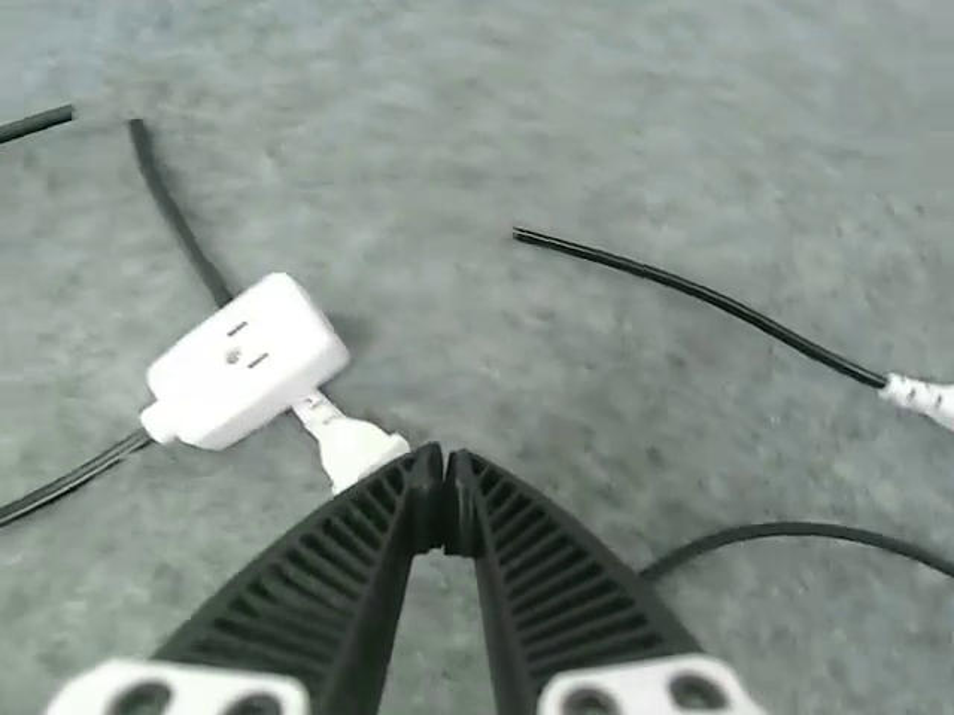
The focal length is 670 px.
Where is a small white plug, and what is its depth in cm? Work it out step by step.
Pixel: (270, 346)
Opposite edges: (149, 434), (320, 311)
Size in the image = √((320 - 149)² + (434 - 311)²) = 211 px
True size ≈ 5.9 cm
Distance from the camera = focal length · true size / size in the image = 670 · 5.9 / 211 = 18.7 cm
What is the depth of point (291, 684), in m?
0.073
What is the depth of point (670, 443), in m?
0.208
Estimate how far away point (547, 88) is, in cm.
26.4
